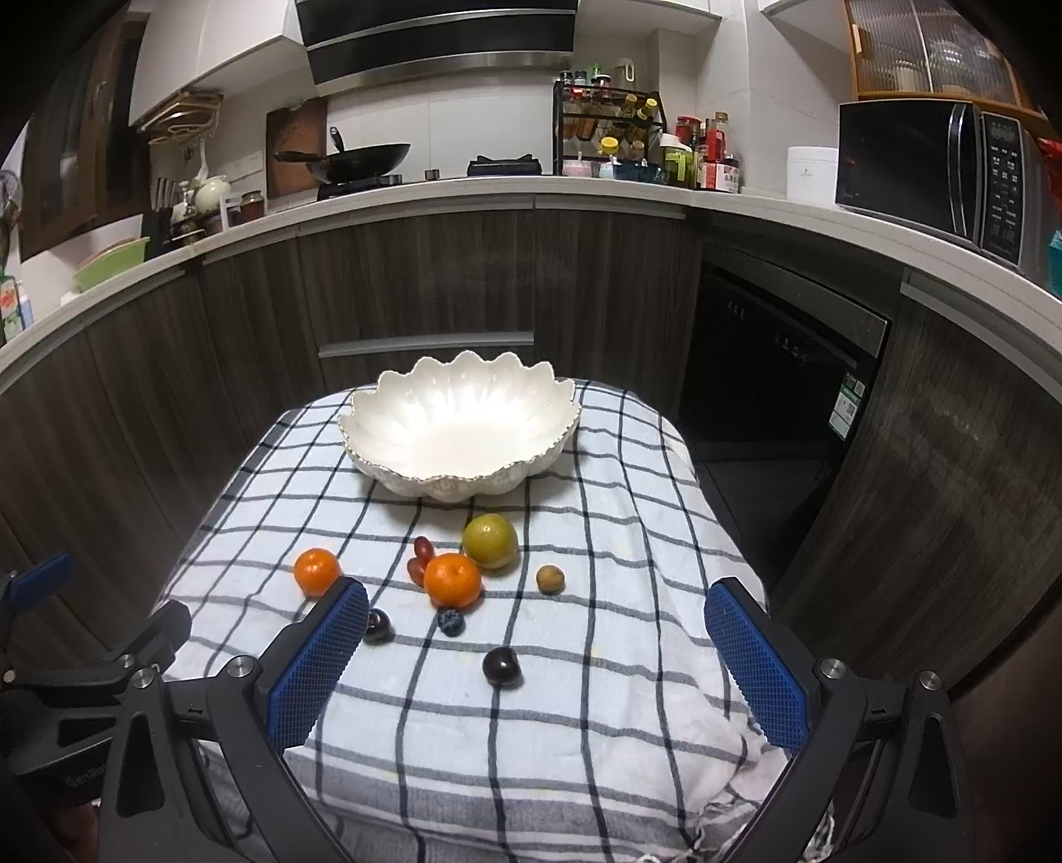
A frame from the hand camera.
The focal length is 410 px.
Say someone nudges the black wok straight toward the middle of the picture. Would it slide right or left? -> right
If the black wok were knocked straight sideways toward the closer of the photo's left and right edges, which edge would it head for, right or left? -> left
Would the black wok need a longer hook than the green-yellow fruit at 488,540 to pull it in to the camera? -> yes
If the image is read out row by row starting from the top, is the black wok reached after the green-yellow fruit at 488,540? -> no
